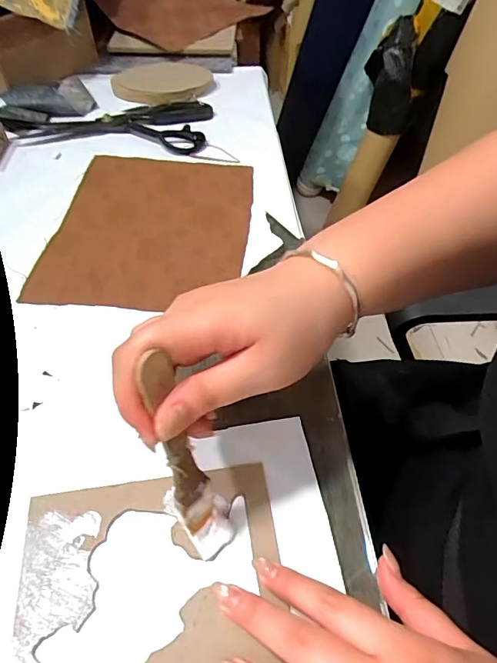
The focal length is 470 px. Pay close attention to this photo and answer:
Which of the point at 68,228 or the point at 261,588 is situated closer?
the point at 261,588

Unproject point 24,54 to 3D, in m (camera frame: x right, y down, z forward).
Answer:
(-0.325, -0.401, 0.676)

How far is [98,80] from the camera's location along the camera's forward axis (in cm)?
69.3

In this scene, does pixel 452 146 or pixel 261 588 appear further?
pixel 452 146

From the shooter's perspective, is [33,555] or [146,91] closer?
[33,555]

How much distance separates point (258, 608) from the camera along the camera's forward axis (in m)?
0.25

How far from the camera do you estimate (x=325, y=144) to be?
60.63 inches

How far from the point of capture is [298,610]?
0.25m

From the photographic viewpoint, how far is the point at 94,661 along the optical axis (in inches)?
9.72

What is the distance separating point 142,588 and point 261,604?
70 millimetres

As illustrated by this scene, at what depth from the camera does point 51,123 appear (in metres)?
0.61

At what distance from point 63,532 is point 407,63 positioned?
1269mm

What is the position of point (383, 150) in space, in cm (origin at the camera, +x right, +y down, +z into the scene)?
(38.8, -52.1, 134.4)

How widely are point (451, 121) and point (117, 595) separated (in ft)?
4.05

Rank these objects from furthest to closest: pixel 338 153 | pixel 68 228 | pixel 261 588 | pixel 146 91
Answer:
pixel 338 153 → pixel 146 91 → pixel 68 228 → pixel 261 588

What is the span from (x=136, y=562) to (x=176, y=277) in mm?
234

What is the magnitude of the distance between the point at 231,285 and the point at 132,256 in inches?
7.62

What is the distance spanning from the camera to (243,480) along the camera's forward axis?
0.31 metres

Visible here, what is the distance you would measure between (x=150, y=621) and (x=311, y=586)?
0.09m

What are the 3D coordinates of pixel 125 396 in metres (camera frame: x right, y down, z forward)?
(-0.059, 0.031, 0.225)

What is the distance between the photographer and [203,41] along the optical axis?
744 mm

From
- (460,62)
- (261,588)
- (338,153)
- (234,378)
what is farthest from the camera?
(338,153)

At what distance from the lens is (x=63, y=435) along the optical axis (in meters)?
0.33
